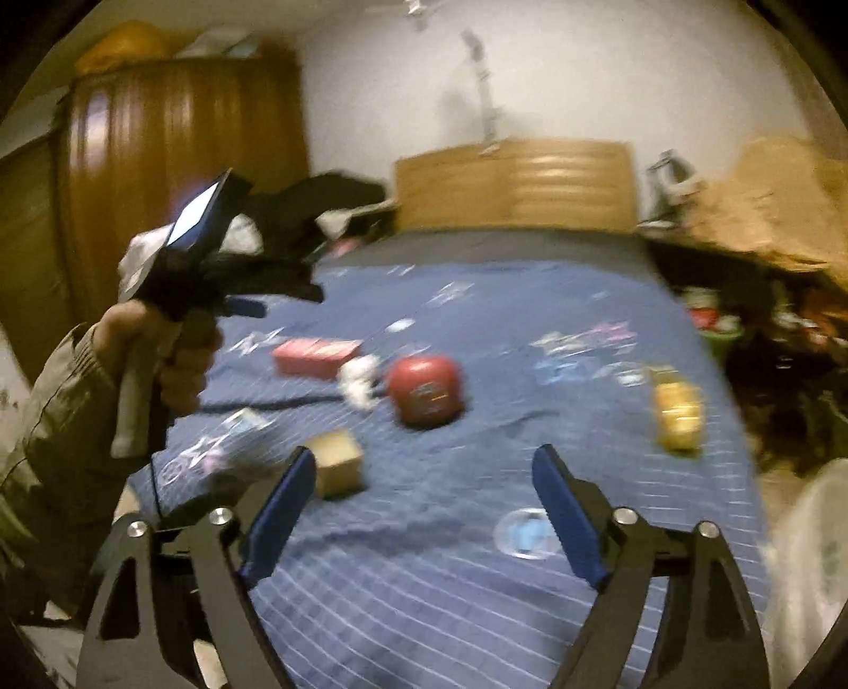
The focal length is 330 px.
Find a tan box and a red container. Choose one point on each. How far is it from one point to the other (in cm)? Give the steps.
Tan box: pixel (339, 467), depth ~ 23.6 cm
Red container: pixel (424, 395), depth ~ 30.4 cm
Offset across the image ~ 8.2 cm
Depth offset = 30.4 - 23.6 = 6.8 cm
Distance = sqrt(offset across the image**2 + depth offset**2) = sqrt(8.2**2 + 6.8**2) = 10.7 cm
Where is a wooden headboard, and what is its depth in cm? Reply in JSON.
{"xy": [514, 186], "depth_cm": 160.4}
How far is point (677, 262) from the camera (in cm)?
92.1
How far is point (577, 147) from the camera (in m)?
1.34
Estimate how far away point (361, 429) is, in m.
0.33
